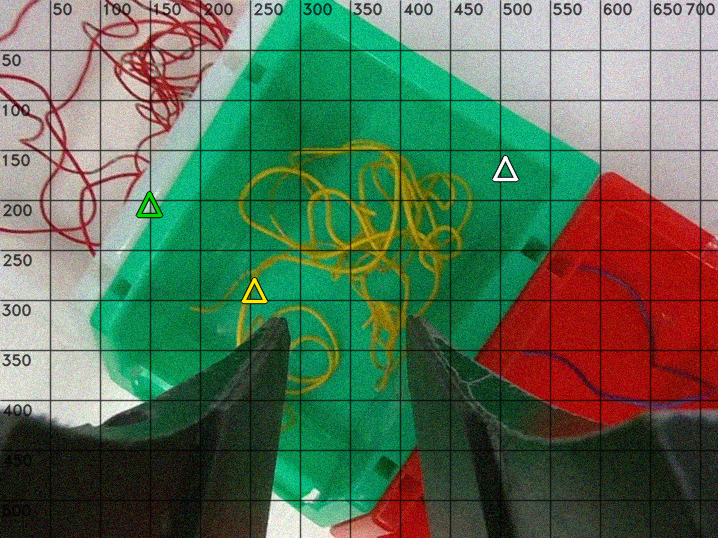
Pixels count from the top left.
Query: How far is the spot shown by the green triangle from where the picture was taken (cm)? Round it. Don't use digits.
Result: Seventeen centimetres.
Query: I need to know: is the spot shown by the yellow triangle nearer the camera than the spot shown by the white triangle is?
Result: No.
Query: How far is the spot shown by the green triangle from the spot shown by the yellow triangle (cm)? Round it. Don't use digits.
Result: Eight centimetres.
